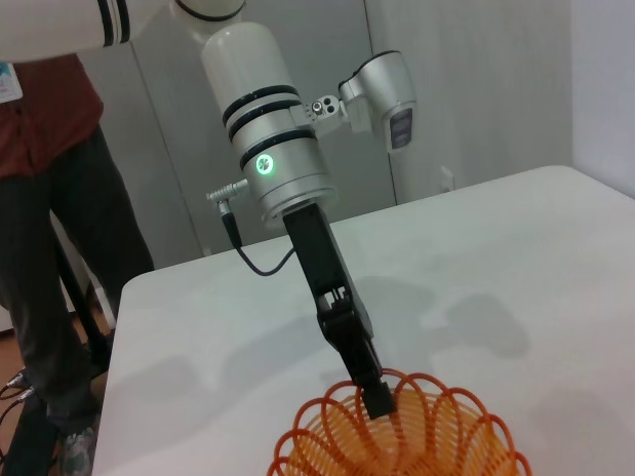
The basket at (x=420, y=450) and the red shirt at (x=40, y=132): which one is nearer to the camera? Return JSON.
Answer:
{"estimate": "basket"}
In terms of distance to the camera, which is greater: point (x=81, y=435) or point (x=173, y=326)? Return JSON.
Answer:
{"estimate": "point (x=81, y=435)"}
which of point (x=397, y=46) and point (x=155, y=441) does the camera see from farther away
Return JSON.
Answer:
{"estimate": "point (x=397, y=46)"}
